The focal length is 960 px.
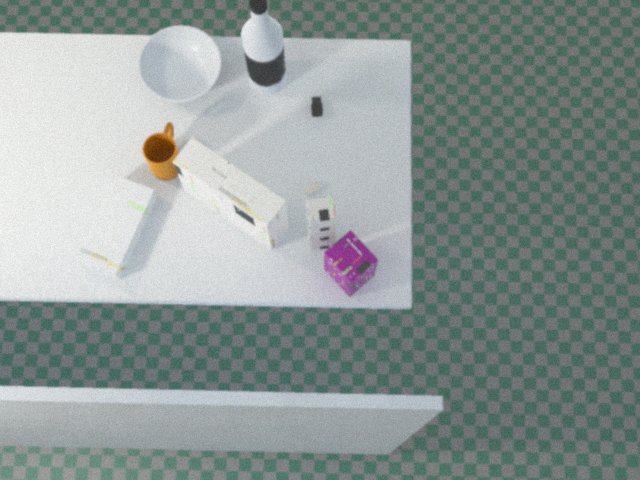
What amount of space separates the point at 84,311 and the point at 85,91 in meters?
0.873

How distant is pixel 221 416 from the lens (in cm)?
157.2

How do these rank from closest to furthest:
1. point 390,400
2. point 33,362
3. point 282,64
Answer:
1. point 390,400
2. point 282,64
3. point 33,362

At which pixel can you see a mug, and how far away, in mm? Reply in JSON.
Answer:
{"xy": [161, 152], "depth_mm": 1898}

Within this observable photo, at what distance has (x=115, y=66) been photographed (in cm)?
195.2

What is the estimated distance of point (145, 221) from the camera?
1.860 meters

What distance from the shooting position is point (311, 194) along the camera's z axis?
6.149 ft

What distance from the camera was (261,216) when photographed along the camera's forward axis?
1694 millimetres

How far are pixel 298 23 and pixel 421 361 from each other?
3.503 feet

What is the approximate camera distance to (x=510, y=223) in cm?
270.1

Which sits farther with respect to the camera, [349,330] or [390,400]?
[349,330]

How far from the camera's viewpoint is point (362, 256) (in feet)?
5.626

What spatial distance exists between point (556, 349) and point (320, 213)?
1.194 meters

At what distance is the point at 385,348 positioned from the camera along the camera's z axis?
2606 mm

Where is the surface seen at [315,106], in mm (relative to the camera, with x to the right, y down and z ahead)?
(-9, -265, 1910)

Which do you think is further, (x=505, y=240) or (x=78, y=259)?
(x=505, y=240)

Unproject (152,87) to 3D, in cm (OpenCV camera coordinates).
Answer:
(-33.3, -30.3, 190.7)

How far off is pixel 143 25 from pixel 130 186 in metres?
1.170
